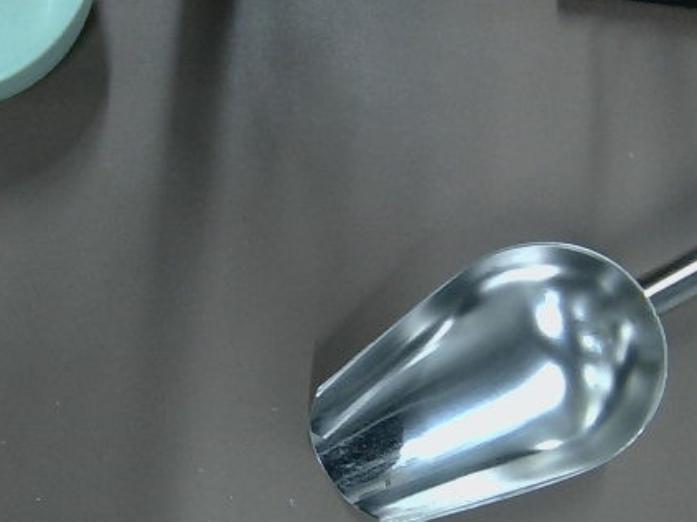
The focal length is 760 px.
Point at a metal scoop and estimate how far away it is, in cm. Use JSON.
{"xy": [493, 386], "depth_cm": 32.7}
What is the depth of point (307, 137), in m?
0.351
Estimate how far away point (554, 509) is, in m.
0.344
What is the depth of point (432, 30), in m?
0.353
